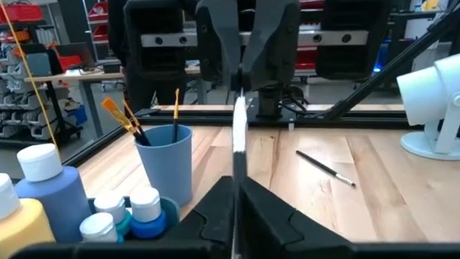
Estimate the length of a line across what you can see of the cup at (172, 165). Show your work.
Physical size ≈ 6.7 cm
Opposite edges: (143, 165), (191, 165)
Size in pixels = 191 - 143 = 48 px
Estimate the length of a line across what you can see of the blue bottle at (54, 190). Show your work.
Physical size ≈ 7.5 cm
Opposite edges: (21, 151), (81, 222)
Size in pixels = √((81 - 21)² + (222 - 151)²) = 93 px
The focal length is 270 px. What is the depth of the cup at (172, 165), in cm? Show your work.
Distance from the camera = focal length · physical size / size in pixels = 270 · 6.7 / 48 = 37.7 cm
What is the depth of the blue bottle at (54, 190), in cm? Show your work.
Distance from the camera = focal length · physical size / size in pixels = 270 · 7.5 / 93 = 21.8 cm
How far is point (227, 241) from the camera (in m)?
0.06
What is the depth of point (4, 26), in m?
2.38
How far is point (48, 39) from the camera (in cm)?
265.1
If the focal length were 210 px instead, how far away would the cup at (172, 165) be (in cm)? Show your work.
Distance from the camera = focal length · physical size / size in pixels = 210 · 6.7 / 48 = 29.3 cm
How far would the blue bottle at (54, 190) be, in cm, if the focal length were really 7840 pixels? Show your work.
Distance from the camera = focal length · physical size / size in pixels = 7840 · 7.5 / 93 = 632.3 cm
